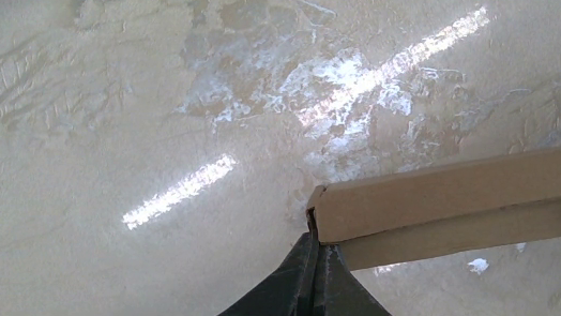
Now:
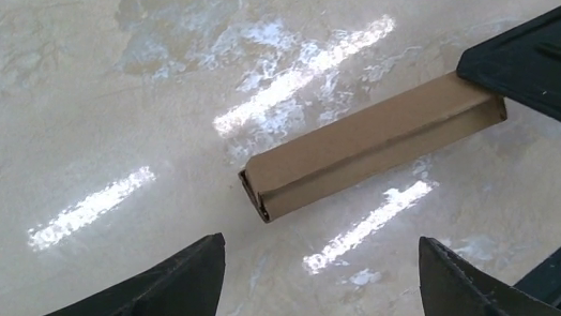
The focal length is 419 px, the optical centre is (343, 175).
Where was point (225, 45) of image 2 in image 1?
[294, 85]
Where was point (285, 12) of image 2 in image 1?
[364, 47]
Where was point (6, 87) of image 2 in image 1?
[74, 128]
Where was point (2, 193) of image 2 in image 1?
[66, 235]
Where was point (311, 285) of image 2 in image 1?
out of view
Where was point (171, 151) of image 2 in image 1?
[231, 202]
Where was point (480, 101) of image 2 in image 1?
moved
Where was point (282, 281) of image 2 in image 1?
out of view
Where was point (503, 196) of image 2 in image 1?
out of view
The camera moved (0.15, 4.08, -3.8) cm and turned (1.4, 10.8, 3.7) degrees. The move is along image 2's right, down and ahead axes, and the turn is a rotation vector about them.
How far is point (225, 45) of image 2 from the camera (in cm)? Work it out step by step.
Same point in image 1: (294, 85)
Lens distortion: small
Without the rotation = (294, 85) rotated by (-1.4, -10.8, -3.7) degrees = (206, 98)
Disparity in y = 98 - 45 = 53 px
Pixels from centre = 98 - 175 = -77 px
Depth = (focal length * move down - pixels from centre * move ahead) / disparity = (419 * 4.08 - (-77) * (-3.8)) / 53 = (1709.52 - 292.6) / 53 = 1416.92 / 53 = 26.7 cm
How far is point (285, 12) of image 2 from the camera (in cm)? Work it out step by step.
Same point in image 1: (364, 47)
Lens distortion: small
Without the rotation = (364, 47) rotated by (-1.4, -10.8, -3.7) degrees = (277, 58)
Disparity in y = 58 - 12 = 46 px
Pixels from centre = 58 - 175 = -117 px
Depth = (focal length * move down - pixels from centre * move ahead) / disparity = (419 * 4.08 - (-117) * (-3.8)) / 46 = (1709.52 - 444.6) / 46 = 1264.92 / 46 = 27.5 cm
